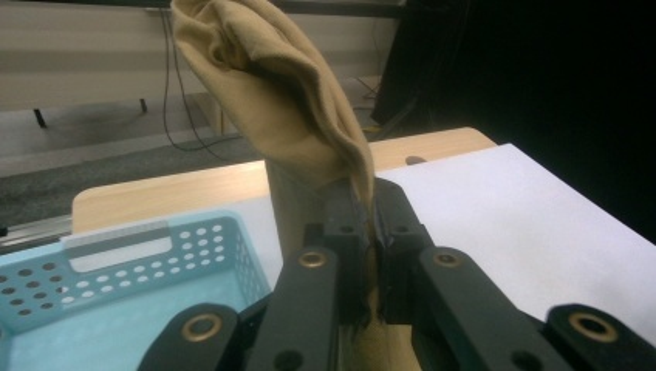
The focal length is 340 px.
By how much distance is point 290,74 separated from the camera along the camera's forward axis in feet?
0.320

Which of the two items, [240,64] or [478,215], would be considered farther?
[478,215]

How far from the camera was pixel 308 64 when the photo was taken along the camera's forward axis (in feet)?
0.308

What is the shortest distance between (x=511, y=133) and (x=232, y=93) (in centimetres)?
134.1

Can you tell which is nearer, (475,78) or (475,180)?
(475,180)

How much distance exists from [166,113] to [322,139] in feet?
5.812

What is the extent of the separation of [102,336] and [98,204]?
0.648 ft

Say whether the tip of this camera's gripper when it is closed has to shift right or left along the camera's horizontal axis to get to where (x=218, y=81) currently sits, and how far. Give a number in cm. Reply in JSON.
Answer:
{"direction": "left", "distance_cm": 4.2}

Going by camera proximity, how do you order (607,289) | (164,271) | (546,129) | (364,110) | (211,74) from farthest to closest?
(364,110), (546,129), (607,289), (164,271), (211,74)

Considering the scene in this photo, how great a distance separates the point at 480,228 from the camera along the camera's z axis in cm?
50.9

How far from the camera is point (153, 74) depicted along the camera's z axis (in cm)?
127.5

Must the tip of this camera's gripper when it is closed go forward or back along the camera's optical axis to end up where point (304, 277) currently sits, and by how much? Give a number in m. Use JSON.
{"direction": "back", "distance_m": 0.049}

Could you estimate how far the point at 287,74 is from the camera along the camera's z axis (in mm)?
98

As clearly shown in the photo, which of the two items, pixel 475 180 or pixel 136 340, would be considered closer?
pixel 136 340

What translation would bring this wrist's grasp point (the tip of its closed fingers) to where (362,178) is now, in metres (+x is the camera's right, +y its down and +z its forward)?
(0.001, -0.010, -0.014)

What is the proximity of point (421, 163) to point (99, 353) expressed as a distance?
1.831ft

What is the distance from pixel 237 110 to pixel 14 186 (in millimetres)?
1517

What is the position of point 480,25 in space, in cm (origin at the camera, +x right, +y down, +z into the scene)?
(61.0, -64.4, 133.9)

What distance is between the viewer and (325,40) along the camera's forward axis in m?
1.617

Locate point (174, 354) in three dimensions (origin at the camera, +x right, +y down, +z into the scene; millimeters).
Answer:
(-24, 26, 51)

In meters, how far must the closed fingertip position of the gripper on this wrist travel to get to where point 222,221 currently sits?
0.246

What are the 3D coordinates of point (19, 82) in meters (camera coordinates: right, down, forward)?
(-1.005, -0.335, 1.085)

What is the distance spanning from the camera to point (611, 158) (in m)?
0.910

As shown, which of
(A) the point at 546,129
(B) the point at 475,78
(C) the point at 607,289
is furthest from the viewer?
(B) the point at 475,78

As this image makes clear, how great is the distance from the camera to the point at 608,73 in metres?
0.912

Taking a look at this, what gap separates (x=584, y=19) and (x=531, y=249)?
2.871ft

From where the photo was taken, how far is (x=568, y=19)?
101.5cm
